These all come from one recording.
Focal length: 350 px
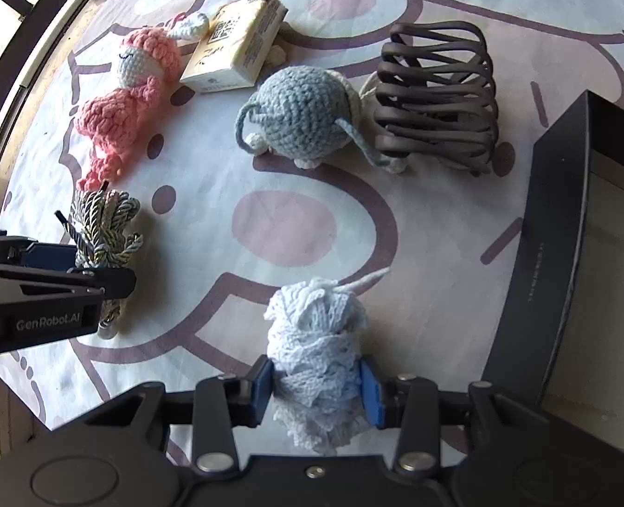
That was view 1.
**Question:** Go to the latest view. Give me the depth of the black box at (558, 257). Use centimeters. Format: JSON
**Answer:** {"value_cm": 12}

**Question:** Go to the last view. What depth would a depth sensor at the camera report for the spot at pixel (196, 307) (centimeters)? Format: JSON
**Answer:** {"value_cm": 20}

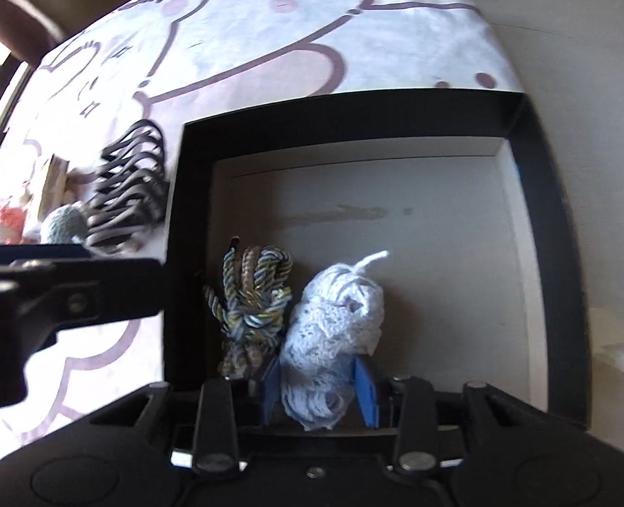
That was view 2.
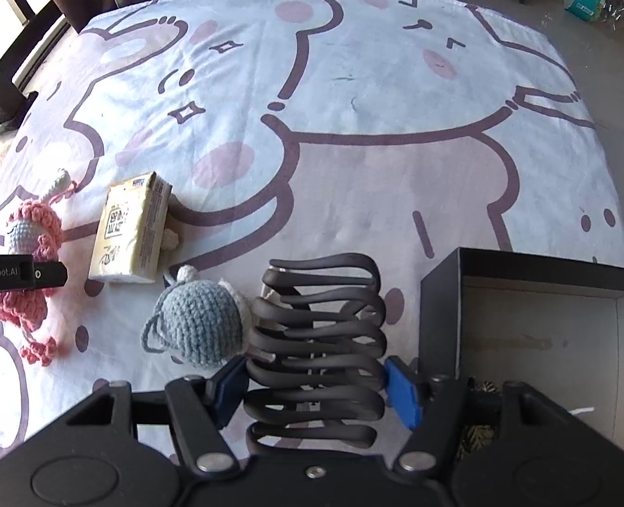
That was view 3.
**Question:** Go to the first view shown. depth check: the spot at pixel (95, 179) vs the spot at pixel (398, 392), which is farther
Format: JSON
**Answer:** {"value": "spot at pixel (95, 179)"}

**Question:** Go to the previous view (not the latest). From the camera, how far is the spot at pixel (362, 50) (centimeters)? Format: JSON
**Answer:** {"value_cm": 27}

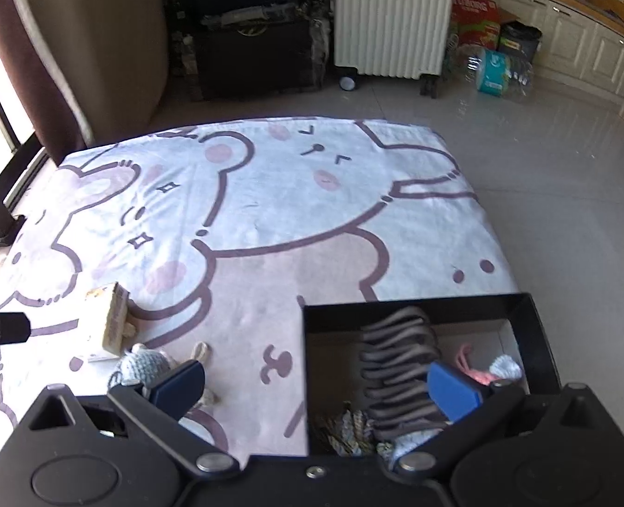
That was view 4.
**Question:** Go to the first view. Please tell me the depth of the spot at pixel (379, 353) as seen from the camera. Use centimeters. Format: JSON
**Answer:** {"value_cm": 18}

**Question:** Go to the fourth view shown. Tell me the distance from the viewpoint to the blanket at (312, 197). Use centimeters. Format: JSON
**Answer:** {"value_cm": 43}

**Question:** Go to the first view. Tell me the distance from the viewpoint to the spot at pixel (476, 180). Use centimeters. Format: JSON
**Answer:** {"value_cm": 18}

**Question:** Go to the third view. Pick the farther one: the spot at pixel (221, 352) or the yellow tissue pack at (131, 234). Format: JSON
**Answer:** {"value": "yellow tissue pack at (131, 234)"}

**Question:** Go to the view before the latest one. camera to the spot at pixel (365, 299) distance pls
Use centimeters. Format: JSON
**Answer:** {"value_cm": 13}

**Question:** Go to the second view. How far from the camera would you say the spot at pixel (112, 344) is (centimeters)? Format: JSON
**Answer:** {"value_cm": 23}

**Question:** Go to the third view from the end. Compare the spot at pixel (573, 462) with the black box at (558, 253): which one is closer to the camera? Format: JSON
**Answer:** {"value": "spot at pixel (573, 462)"}

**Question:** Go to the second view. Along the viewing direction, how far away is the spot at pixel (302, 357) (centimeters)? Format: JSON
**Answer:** {"value_cm": 14}

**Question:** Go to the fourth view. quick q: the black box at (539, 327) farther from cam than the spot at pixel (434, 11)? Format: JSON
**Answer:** {"value": false}

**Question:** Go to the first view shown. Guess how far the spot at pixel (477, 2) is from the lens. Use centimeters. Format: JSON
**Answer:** {"value_cm": 20}

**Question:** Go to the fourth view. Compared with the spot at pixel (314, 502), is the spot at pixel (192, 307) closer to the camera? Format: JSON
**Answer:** {"value": false}

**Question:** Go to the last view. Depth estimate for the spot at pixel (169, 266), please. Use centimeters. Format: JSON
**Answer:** {"value_cm": 37}

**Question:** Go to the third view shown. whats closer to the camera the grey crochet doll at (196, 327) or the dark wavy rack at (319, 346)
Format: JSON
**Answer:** {"value": "dark wavy rack"}

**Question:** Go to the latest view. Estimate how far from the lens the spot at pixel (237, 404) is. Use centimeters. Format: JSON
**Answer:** {"value_cm": 27}

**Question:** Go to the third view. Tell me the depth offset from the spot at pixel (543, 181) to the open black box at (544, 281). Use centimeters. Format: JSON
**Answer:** {"value_cm": -6}

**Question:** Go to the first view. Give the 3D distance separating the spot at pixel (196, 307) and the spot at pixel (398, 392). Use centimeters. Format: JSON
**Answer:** {"value_cm": 15}

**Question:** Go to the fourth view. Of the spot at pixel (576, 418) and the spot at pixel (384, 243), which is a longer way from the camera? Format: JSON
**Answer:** {"value": "spot at pixel (384, 243)"}

